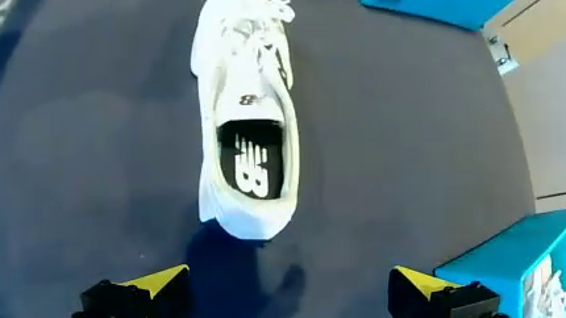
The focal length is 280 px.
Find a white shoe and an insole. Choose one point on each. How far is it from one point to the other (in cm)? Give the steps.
White shoe: pixel (240, 47), depth ≈ 22.2 cm
Insole: pixel (252, 142), depth ≈ 20.7 cm
Offset across the image ≈ 8.7 cm
Depth offset = 22.2 - 20.7 = 1.5 cm
Total distance = sqrt(offset across the image^2 + depth offset^2) = sqrt(8.7^2 + 1.5^2) = 8.8 cm
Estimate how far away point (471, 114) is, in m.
0.39
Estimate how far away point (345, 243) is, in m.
0.30
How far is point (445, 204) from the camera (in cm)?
34.3
